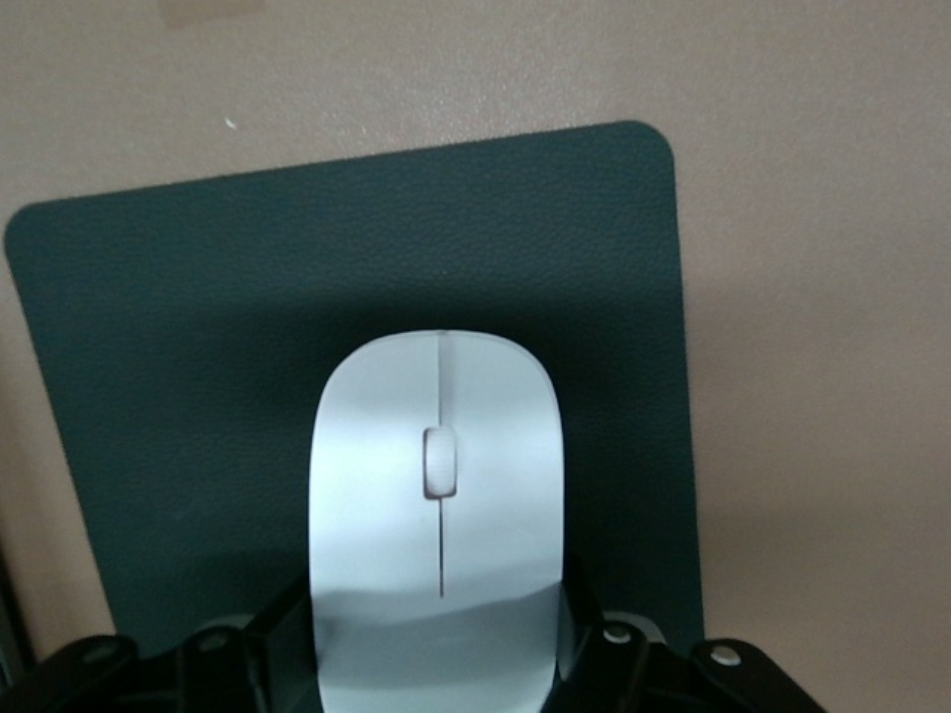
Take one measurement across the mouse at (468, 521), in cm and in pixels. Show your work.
Actual size ~ 5.8 cm
Edge pixels: (309, 521), (562, 521)
Size in the image = 562 - 309 = 253 px
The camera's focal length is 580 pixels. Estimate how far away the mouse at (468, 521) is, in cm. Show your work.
Depth = focal length * actual size / size in the image = 580 * 5.8 / 253 = 13.3 cm
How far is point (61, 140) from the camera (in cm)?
13.6
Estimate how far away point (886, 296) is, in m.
0.148
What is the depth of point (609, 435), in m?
0.151
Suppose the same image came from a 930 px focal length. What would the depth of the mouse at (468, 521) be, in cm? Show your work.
Depth = focal length * actual size / size in the image = 930 * 5.8 / 253 = 21.3 cm
